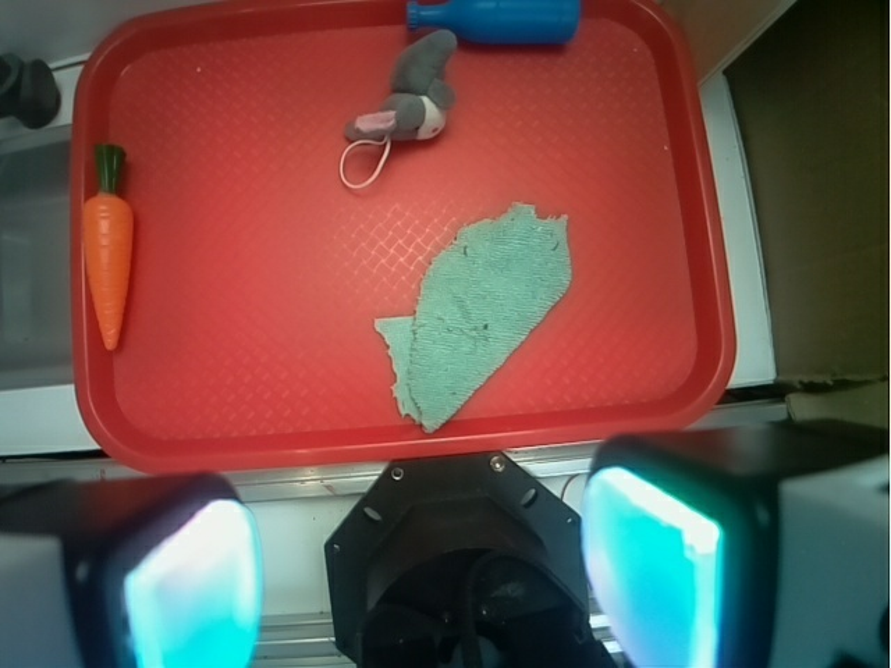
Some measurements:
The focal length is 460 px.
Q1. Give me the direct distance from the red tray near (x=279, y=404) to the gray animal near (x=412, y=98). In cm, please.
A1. 20.1 centimetres

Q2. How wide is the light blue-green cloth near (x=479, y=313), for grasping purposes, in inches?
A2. 2.9 inches

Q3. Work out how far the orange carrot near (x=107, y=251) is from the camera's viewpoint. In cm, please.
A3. 27.6 centimetres

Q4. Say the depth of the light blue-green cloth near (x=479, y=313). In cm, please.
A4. 28.2 centimetres

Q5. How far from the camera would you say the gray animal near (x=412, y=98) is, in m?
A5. 0.264 metres

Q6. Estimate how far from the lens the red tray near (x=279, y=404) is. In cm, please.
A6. 28.6 centimetres

